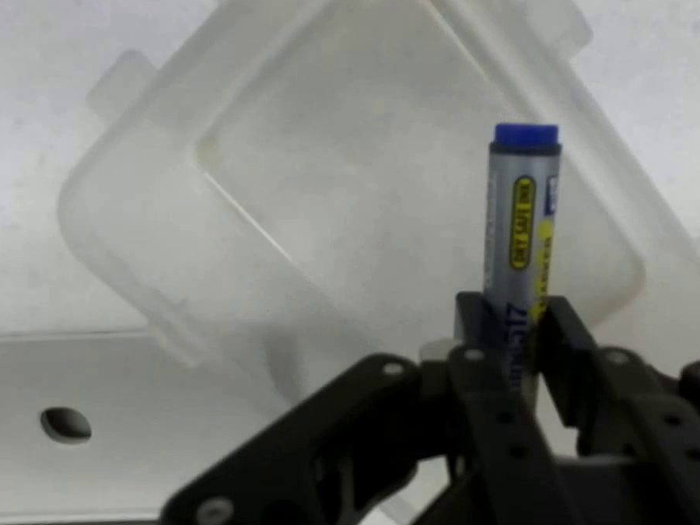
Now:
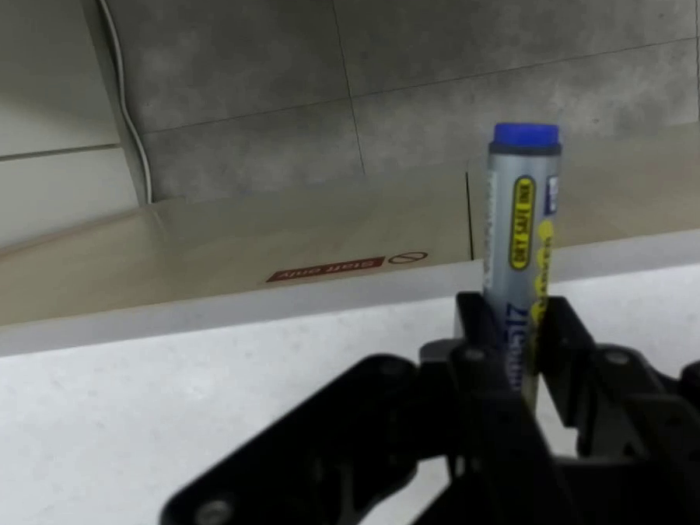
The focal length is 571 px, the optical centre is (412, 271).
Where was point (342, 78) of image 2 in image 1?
out of view
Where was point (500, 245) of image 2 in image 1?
moved
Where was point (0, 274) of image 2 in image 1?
out of view
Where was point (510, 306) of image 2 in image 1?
moved
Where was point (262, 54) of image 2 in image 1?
out of view
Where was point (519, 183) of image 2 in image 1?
moved
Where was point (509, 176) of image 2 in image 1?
moved
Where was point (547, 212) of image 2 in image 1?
moved
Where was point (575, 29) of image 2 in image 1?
out of view
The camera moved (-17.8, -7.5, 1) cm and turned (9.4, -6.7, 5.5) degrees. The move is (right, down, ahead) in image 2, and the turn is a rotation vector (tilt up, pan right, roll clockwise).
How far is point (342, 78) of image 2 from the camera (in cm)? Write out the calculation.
Same point in image 1: out of view, so can't triangulate
Estimated depth: about 104.5 cm
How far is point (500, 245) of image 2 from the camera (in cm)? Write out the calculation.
Same point in image 1: it moved, so can't triangulate
Estimated depth: about 15.4 cm
